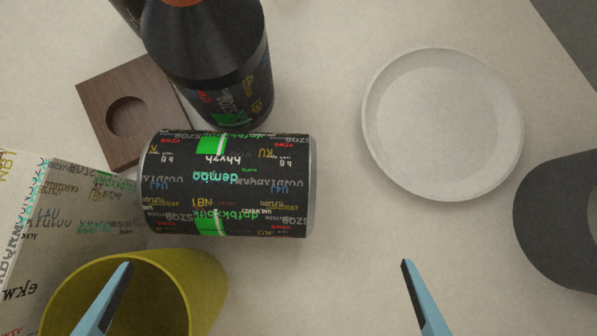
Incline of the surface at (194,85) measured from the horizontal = 90 deg
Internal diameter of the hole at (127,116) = 36 millimeters
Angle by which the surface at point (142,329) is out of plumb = 4 deg
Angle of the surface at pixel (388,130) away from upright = 90 deg
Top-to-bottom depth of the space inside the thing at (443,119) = 10 millimeters
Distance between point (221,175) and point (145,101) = 126 millimeters
